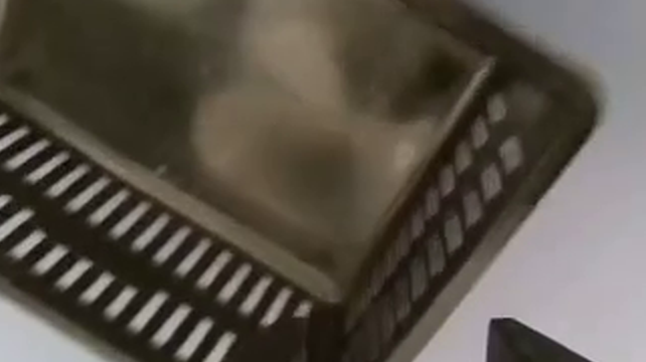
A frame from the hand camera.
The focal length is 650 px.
How far left/right must the TCP travel to sit in line with the black basket at pixel (202, 69) (cm)? Answer in JSON. Positive means right.
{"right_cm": -5.0}
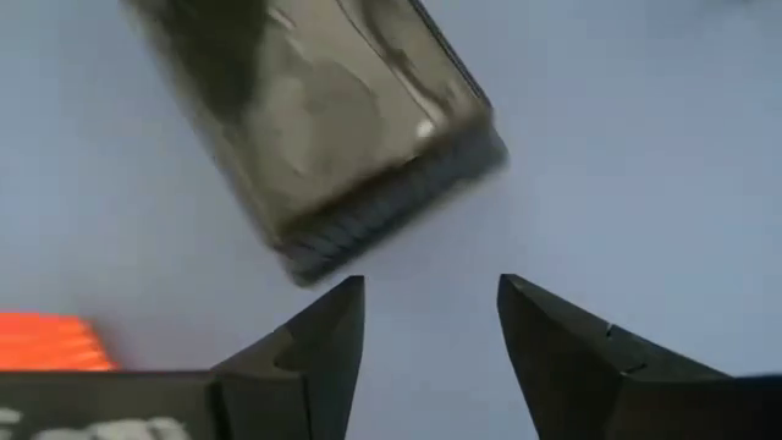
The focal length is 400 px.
How far left/right must the TCP travel to sit in line with the red basket at pixel (43, 342) (cm)? Answer in JSON. Positive means right.
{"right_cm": -15.1}
